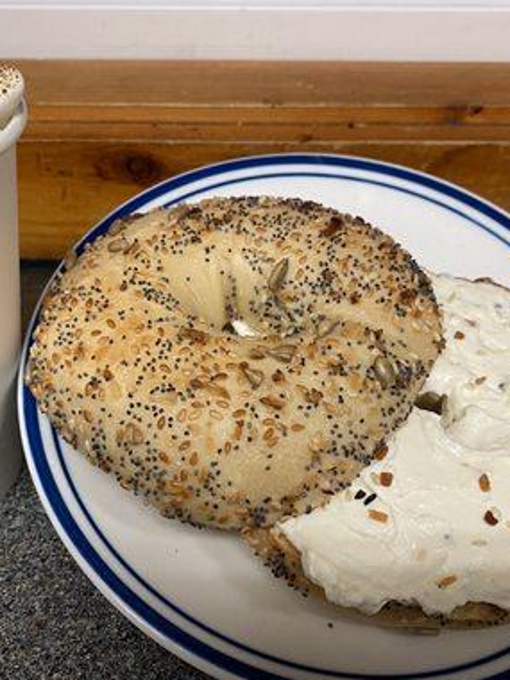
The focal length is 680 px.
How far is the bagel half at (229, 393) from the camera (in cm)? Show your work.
Edges: (29, 346), (444, 346)
Actual size ≈ 13.3 cm
Size in the image = 444 − 29 = 415 px
Depth = focal length × actual size / size in the image = 680 × 13.3 / 415 = 21.8 cm
